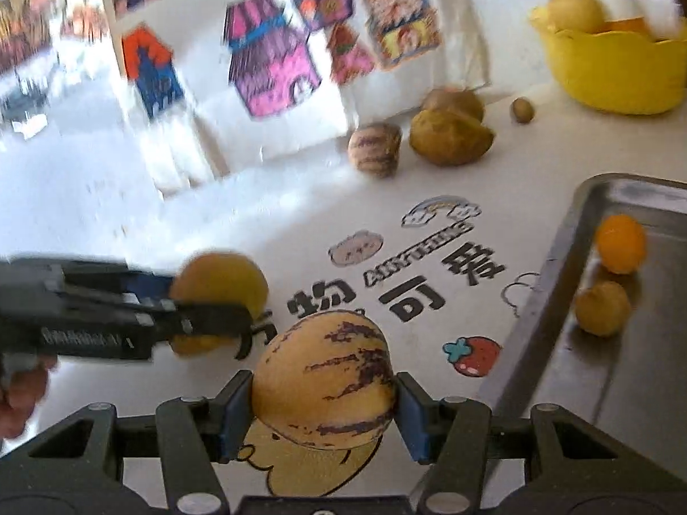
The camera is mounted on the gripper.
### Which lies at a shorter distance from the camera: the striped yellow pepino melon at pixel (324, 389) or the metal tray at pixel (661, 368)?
It looks like the striped yellow pepino melon is nearer.

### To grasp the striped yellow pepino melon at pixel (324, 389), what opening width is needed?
About 4.3 centimetres.

